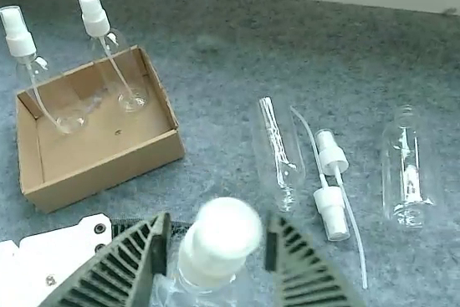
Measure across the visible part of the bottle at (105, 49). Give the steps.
Actual size ≈ 3.7 cm
Edge pixels: (92, 56), (125, 41)
Apparent size = √((125 - 92)² + (56 - 41)²) = 36 px
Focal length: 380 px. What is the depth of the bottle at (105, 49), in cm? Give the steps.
Distance from the camera = focal length · actual size / apparent size = 380 · 3.7 / 36 = 39.1 cm
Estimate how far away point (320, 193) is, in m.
0.32
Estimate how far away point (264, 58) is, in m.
0.45
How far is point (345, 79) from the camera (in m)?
0.41
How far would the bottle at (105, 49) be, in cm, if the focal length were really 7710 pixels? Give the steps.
Distance from the camera = focal length · actual size / apparent size = 7710 · 3.7 / 36 = 792.4 cm
